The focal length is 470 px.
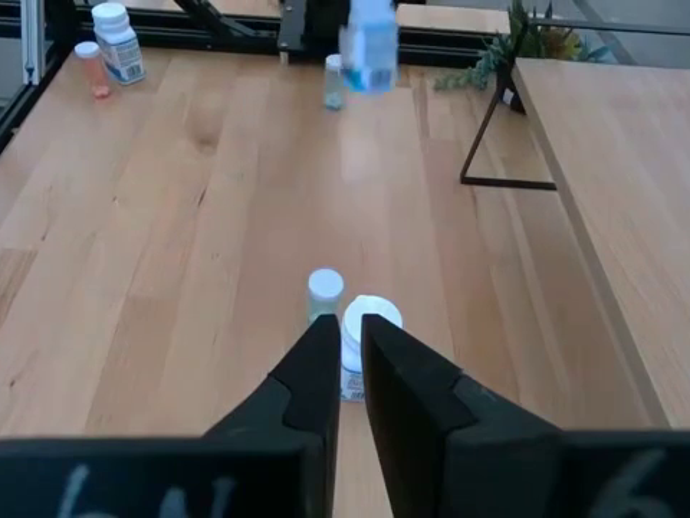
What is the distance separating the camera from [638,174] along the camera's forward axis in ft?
1.069

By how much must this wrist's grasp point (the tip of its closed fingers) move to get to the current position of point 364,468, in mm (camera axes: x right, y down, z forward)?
(10, 131, 222)

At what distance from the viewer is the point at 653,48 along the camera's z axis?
1.414 ft

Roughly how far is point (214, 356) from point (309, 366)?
0.317 m

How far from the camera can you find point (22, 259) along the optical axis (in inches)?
16.00

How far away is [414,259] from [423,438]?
388 mm

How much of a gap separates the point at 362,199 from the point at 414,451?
43.2cm

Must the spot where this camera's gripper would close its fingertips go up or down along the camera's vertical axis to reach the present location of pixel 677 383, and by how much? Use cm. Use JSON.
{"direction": "down", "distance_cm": 4.2}

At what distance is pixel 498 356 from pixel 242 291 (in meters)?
0.226

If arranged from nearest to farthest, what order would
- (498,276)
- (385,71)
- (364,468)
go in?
(364,468) → (385,71) → (498,276)

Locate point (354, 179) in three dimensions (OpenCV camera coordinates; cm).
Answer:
(0.9, -8.8, 51.3)

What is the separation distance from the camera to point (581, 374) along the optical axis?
39.5 cm

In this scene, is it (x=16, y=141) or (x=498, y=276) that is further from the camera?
(x=16, y=141)

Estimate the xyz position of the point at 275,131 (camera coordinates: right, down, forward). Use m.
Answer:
(-0.084, -0.153, 0.551)

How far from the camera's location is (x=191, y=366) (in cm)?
36.4

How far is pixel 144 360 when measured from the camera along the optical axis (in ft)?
1.187

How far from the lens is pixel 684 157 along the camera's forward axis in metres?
0.342

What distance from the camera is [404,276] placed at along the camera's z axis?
0.439 meters

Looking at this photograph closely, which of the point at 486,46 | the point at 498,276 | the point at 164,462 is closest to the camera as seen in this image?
the point at 164,462

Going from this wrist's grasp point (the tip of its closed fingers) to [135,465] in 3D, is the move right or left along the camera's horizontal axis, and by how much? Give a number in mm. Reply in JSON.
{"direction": "left", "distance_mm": 19}

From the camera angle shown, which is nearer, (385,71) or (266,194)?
(385,71)

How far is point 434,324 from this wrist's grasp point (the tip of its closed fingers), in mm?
312

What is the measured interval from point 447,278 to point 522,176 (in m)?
0.184

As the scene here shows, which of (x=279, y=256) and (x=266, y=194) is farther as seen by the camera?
(x=266, y=194)

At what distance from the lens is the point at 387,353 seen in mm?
84

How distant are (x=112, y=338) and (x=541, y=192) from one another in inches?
18.12

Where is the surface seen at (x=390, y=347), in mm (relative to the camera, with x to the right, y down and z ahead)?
(8, 17, 88)
